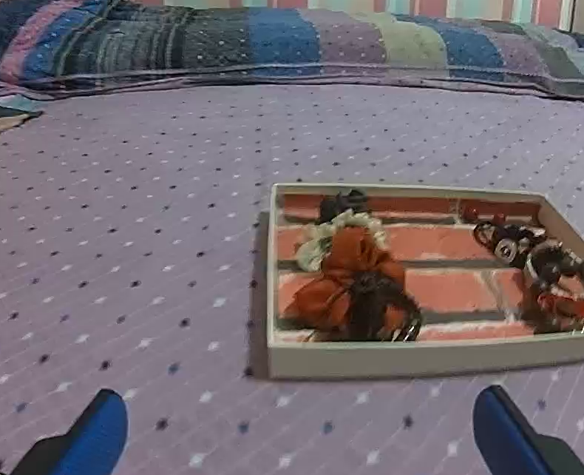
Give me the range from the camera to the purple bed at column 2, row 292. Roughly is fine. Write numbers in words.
Thirty-seven centimetres
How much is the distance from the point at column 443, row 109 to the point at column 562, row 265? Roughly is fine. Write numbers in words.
Sixty-one centimetres
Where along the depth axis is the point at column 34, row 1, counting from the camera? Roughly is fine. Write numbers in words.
One hundred sixteen centimetres
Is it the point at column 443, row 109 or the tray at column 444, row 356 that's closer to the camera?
The tray at column 444, row 356
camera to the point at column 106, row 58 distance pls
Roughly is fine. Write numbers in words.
One hundred centimetres
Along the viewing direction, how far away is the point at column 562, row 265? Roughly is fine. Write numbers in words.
Thirty-six centimetres
